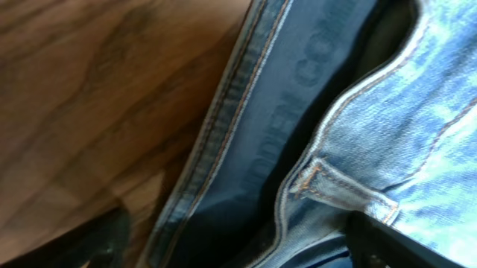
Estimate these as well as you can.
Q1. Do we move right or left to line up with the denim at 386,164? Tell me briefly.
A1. Easy: right.

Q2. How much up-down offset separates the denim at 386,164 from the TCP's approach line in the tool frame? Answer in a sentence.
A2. Nudge it 2.5cm up.

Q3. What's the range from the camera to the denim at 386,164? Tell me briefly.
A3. Looks like 8.5cm.

